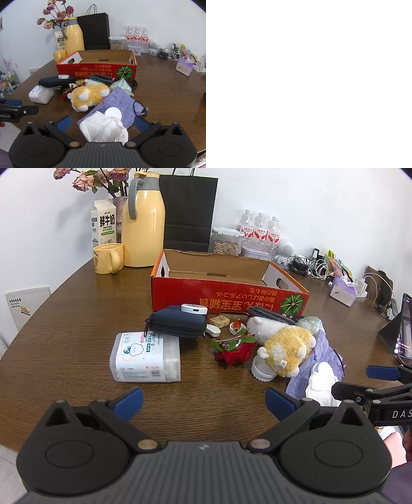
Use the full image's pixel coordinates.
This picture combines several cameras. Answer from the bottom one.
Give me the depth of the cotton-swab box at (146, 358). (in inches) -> 8.1
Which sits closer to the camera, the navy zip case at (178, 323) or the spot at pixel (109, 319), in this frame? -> navy zip case at (178, 323)
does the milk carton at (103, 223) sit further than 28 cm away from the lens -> Yes
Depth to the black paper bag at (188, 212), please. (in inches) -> 22.8
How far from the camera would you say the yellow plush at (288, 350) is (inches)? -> 8.6
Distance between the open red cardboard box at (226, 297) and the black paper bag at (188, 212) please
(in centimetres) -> 45.4
